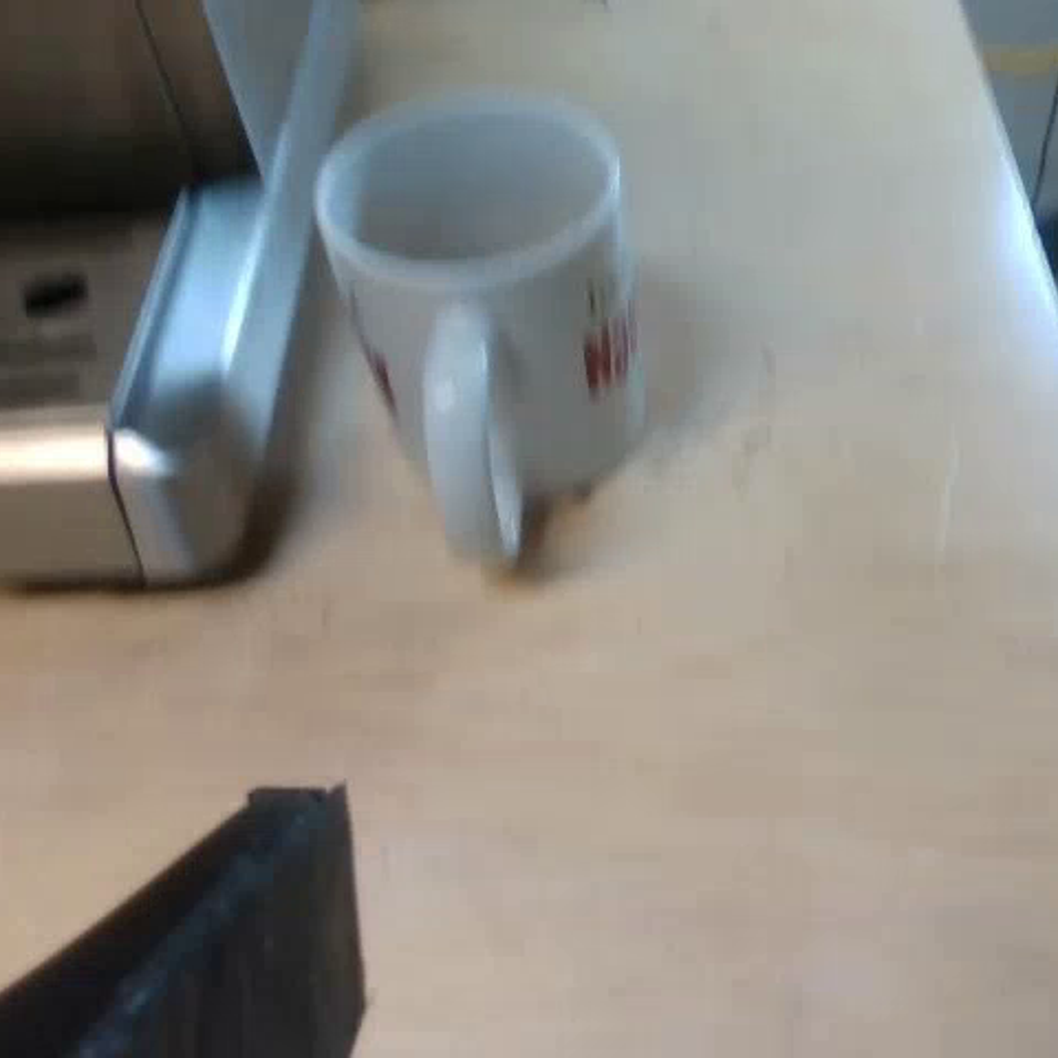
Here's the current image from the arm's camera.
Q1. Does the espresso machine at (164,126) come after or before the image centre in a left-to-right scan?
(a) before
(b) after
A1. (a)

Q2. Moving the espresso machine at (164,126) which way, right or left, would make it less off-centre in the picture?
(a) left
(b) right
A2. (b)

